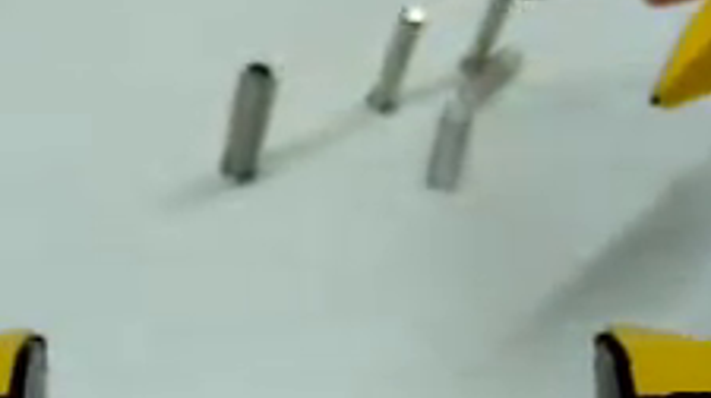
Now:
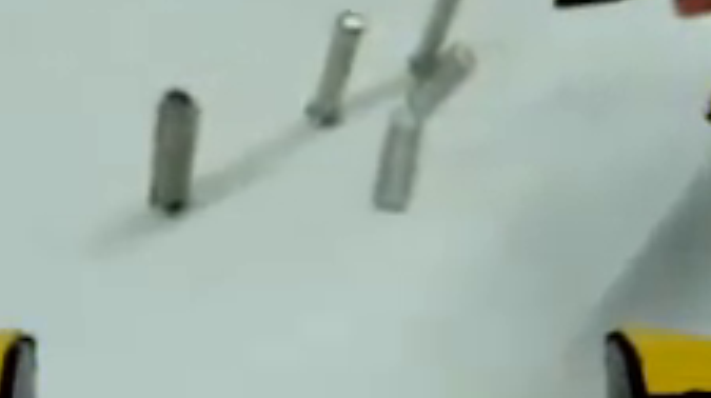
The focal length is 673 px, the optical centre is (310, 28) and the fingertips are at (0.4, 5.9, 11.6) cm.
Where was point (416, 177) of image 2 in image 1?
[465, 165]
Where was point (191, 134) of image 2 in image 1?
[266, 106]
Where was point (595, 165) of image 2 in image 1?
[629, 165]
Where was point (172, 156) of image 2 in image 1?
[246, 127]
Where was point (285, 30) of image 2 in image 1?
[345, 19]
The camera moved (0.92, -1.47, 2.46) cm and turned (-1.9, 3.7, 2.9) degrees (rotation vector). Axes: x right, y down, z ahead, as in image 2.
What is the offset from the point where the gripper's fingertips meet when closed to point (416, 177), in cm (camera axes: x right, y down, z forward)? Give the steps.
Same point in image 1: (465, 165)
Lens distortion: small
With the camera's turn undone = (465, 165) rotated by (1.9, -3.7, -2.9) degrees = (425, 134)
Parallax in y = 134 − 177 = -43 px
Pixels from centre = 134 − 28 = 106 px
Depth = (focal length × move down − pixels from centre × move ahead) ÷ parallax = (673 × (-1.47) − 106 × 2.46) ÷ (-43) = (-989.31 − 260.76) ÷ (-43) = -1250.07 ÷ (-43) = 29.1 cm
Right of the camera ≈ 4.7 cm
Down from the camera ≈ 6.6 cm
Offset = (right, down, depth) − fingertips = (4.7, 6.6, 29.1) − (0.4, 5.9, 11.6) = (4.3, 0.7, 17.5) cm
Between the fingers? no
